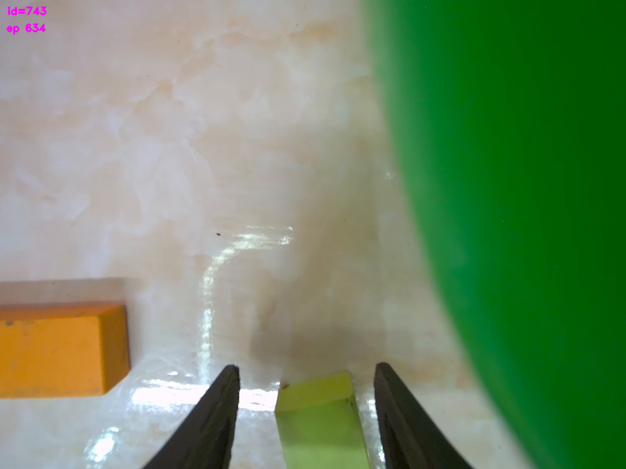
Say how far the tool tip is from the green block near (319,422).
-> 1.4 centimetres
